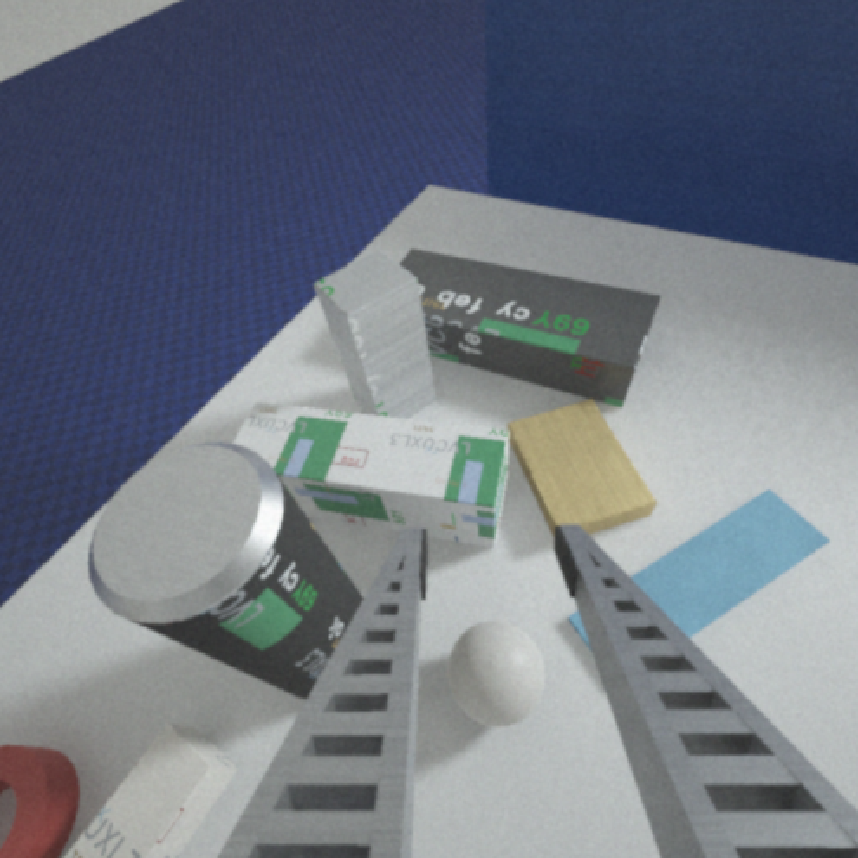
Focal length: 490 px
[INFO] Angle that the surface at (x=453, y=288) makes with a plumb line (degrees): 90
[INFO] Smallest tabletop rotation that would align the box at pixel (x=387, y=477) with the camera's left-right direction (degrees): 13
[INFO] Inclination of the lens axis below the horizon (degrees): 53
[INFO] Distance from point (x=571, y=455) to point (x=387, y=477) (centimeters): 10.2
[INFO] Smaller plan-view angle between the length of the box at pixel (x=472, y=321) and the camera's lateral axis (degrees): 27
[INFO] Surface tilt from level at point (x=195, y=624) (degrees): 89
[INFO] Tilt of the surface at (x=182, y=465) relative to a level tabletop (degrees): 0
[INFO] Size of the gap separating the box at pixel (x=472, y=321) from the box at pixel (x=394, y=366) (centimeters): 1.9
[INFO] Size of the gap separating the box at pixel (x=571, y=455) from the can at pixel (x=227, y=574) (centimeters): 9.9
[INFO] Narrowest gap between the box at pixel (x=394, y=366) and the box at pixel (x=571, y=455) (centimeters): 5.4
